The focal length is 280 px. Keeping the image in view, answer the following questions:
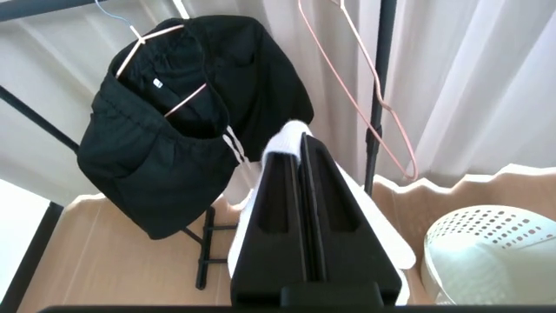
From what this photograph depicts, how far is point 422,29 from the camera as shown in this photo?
0.684 m

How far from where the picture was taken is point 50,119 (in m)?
1.002

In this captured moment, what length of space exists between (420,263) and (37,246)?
6.494 feet

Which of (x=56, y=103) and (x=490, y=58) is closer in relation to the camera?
(x=490, y=58)

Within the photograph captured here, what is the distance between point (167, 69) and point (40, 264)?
170.7cm

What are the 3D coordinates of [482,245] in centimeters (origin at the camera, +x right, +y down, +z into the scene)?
(84.2, 36.3, 111.5)

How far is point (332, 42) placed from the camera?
2.327ft

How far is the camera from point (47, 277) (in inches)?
59.95

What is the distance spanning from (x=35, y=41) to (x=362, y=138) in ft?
3.203

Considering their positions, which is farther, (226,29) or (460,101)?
(460,101)

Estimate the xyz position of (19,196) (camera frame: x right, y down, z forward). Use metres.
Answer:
(-1.396, 0.234, 1.573)

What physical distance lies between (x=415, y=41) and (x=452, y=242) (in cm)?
86.3

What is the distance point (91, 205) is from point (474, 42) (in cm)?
204.7

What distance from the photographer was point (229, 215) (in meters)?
1.508

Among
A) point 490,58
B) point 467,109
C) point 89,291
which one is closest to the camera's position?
point 490,58

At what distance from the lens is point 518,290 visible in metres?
1.002

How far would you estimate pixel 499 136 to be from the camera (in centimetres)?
99.1

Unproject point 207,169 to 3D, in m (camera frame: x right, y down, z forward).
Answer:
(-0.139, 0.030, 0.612)

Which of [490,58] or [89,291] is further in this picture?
[89,291]

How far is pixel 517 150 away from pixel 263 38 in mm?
1095

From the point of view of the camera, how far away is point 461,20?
64.7 cm

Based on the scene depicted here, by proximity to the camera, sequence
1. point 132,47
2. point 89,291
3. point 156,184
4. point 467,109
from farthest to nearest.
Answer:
point 89,291, point 467,109, point 156,184, point 132,47

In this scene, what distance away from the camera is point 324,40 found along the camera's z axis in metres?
0.709
